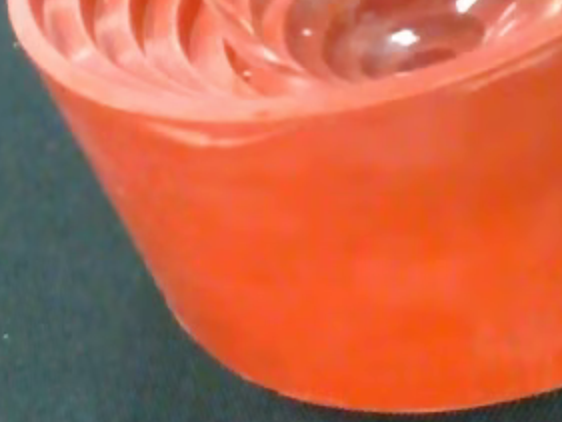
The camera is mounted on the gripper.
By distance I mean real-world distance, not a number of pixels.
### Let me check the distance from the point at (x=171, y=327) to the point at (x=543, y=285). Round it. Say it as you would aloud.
Six centimetres

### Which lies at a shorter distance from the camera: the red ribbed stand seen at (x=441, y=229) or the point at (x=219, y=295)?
The red ribbed stand seen at (x=441, y=229)

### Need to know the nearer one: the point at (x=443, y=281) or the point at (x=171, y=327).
The point at (x=443, y=281)

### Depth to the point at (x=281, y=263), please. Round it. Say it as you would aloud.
Fourteen centimetres

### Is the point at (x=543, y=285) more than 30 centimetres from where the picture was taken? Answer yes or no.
No

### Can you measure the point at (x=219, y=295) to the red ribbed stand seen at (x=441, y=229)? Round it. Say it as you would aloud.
Three centimetres

